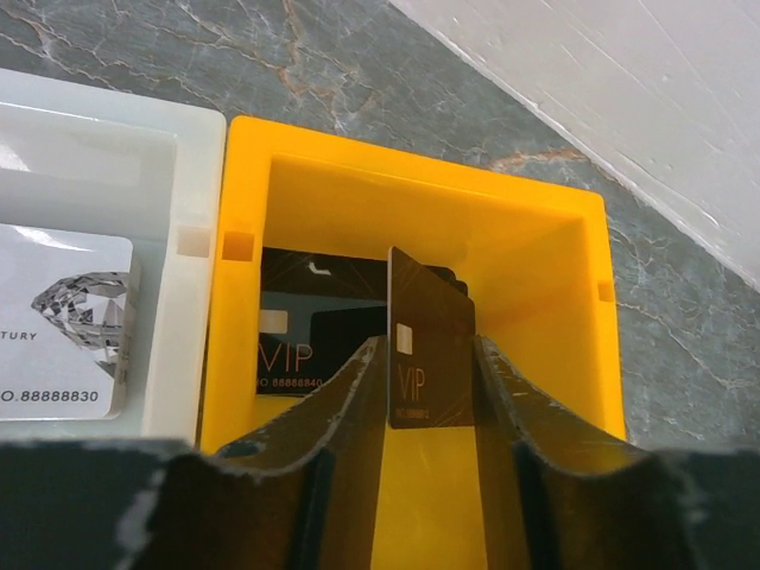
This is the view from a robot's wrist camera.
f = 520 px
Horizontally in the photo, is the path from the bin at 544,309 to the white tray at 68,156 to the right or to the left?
left
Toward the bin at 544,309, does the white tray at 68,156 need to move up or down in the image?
down
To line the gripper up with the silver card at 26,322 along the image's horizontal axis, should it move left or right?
left
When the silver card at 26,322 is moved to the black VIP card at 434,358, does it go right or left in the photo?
right
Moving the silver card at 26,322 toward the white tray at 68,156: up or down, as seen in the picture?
up
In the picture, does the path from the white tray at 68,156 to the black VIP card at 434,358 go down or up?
down
